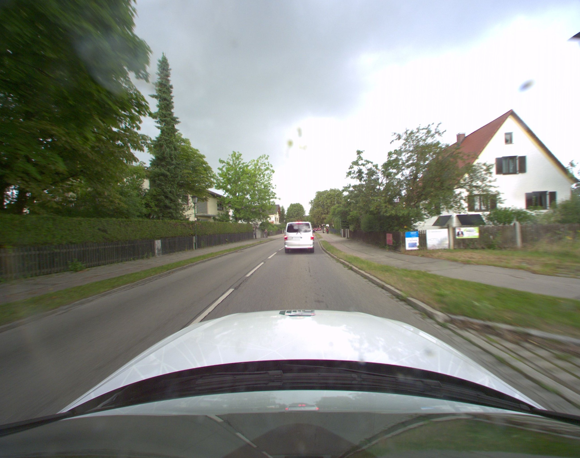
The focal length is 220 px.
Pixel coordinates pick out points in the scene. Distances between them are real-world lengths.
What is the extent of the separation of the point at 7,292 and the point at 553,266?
1521cm

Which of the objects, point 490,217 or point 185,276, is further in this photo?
point 490,217

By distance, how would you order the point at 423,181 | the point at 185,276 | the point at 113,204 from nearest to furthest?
the point at 185,276 → the point at 423,181 → the point at 113,204

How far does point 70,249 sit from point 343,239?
21.3 metres

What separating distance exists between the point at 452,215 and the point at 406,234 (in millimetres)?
9537

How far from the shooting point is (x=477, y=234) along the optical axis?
10.3 m

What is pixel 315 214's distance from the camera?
210 ft

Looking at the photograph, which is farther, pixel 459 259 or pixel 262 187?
pixel 262 187

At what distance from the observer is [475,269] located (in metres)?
6.43

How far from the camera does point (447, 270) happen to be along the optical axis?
6.41m

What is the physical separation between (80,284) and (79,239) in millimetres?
3418

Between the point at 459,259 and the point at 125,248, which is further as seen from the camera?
the point at 125,248

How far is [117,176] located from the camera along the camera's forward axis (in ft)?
30.7

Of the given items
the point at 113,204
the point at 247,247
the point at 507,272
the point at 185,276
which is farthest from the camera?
the point at 247,247

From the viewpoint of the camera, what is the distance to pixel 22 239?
23.2ft

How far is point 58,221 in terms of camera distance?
8.09m

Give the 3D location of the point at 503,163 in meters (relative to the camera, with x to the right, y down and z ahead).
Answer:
(15.72, -4.77, 16.26)

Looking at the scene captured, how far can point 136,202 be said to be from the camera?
44.0 ft

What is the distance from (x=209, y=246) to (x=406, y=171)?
1624cm

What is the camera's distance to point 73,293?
5633 mm

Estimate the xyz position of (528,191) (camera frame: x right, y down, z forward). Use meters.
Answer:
(17.43, -2.62, 16.12)

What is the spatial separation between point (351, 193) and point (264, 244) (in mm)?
12602

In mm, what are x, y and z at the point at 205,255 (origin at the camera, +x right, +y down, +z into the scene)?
(-5265, 1609, 12846)
